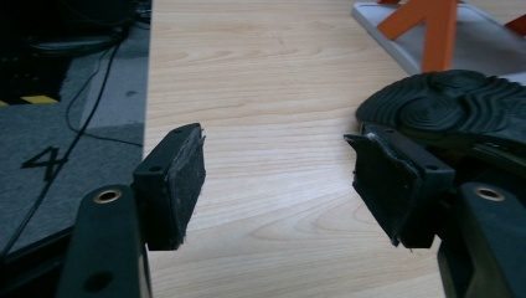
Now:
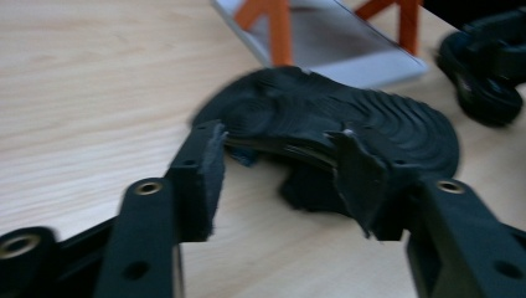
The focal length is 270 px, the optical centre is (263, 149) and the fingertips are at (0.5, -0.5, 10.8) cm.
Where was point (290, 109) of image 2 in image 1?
[480, 109]
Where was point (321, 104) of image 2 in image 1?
[517, 107]
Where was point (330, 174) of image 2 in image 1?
[516, 177]
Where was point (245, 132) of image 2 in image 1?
[431, 125]
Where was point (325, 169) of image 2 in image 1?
[514, 172]
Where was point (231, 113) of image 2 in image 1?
[409, 108]
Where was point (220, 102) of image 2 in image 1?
[386, 99]
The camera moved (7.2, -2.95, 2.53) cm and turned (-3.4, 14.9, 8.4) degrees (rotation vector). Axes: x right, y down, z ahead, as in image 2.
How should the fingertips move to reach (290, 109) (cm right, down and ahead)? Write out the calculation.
Match in image 1: (480, 109)
Lens distortion: small
Corrected for the turn = (480, 109) rotated by (3.4, -14.9, -8.4) degrees = (377, 77)
Shift in x = 377 - 290 = 87 px
Pixels from centre = 377 - 263 = 114 px
Depth = (focal length * move right - pixels from centre * move ahead) / shift = (270 * 7.2 - 114 * 2.53) / 87 = (1944 - 288.42) / 87 = 1655.58 / 87 = 19.0 cm
Right of the camera = (x - centre x) * depth / focal length = (290 - 263) * 19.0 / 270 = 1.9 cm
Down from the camera = (y - centre y) * depth / focal length = (109 - 149) * 19.0 / 270 = -2.8 cm
From the fingertips = (right, down, depth) - fingertips = (1.9, -2.8, 19.0) - (0.5, -0.5, 10.8) = (1.4, -2.3, 8.2) cm
Would closing now pinch that exact spot? no
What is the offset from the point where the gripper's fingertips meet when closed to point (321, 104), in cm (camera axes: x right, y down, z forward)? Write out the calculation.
Match in image 1: (517, 107)
Lens distortion: small
Corrected for the turn = (517, 107) rotated by (3.4, -14.9, -8.4) degrees = (403, 73)
Shift in x = 403 - 321 = 82 px
Pixels from centre = 403 - 263 = 140 px
Depth = (focal length * move right - pixels from centre * move ahead) / shift = (270 * 7.2 - 140 * 2.53) / 82 = (1944 - 354.2) / 82 = 1589.8 / 82 = 19.4 cm
Right of the camera = (x - centre x) * depth / focal length = (321 - 263) * 19.4 / 270 = 4.2 cm
Down from the camera = (y - centre y) * depth / focal length = (104 - 149) * 19.4 / 270 = -3.2 cm
From the fingertips = (right, down, depth) - fingertips = (4.2, -3.2, 19.4) - (0.5, -0.5, 10.8) = (3.7, -2.7, 8.6) cm
Would closing now pinch that exact spot? no
